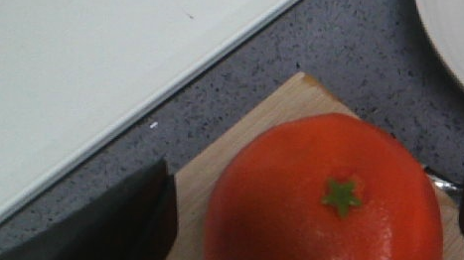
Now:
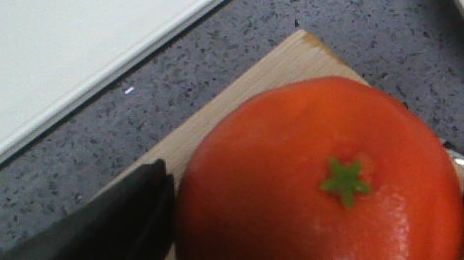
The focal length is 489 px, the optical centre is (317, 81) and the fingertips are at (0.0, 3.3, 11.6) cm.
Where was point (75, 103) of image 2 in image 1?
[108, 137]
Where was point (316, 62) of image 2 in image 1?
[314, 99]
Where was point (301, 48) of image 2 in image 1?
[301, 87]
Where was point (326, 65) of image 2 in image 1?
[323, 101]
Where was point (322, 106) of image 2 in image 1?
[323, 138]
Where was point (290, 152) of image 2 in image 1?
[297, 174]
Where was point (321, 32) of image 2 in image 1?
[319, 72]
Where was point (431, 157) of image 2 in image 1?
[413, 179]
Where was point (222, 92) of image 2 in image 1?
[233, 126]
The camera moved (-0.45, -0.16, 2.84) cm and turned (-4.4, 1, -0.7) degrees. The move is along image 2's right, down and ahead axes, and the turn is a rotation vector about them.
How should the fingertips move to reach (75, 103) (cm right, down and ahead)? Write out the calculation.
Same point in image 1: (108, 137)
Lens distortion: small
With the camera's turn undone = (108, 137) rotated by (4.4, -1, 0.7) degrees = (99, 97)
Parallax in x = 99 - 75 = 24 px
Pixels from centre = 99 - 317 = -218 px
Depth = (focal length * move right - pixels from centre * move ahead) / parallax = (489 * (-0.45) - (-218) * 2.84) / 24 = (-220.05 - (-619.12)) / 24 = 399.07 / 24 = 16.6 cm
Right of the camera = (x - centre x) * depth / focal length = (75 - 317) * 16.6 / 489 = -8.2 cm
Down from the camera = (y - centre y) * depth / focal length = (103 - 81) * 16.6 / 489 = 0.7 cm
Offset = (right, down, depth) - fingertips = (-8.2, 0.7, 16.6) - (0.0, 3.3, 11.6) = (-8.2, -2.6, 5.0) cm
Between the fingers? no
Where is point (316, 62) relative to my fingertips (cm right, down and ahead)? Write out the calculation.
Same point in image 1: (314, 99)
Lens distortion: small
With the camera's turn undone = (314, 99) rotated by (4.4, -1, 0.7) degrees = (305, 61)
Parallax in x = 305 - 316 = -11 px
Pixels from centre = 305 - 317 = -12 px
Depth = (focal length * move right - pixels from centre * move ahead) / parallax = (489 * (-0.45) - (-12) * 2.84) / (-11) = (-220.05 - (-34.08)) / (-11) = -185.97 / (-11) = 16.9 cm
Right of the camera = (x - centre x) * depth / focal length = (316 - 317) * 16.9 / 489 = 0.0 cm
Down from the camera = (y - centre y) * depth / focal length = (62 - 81) * 16.9 / 489 = -0.7 cm
Offset = (right, down, depth) - fingertips = (0.0, -0.7, 16.9) - (0.0, 3.3, 11.6) = (0.0, -4.0, 5.3) cm
Between the fingers? no
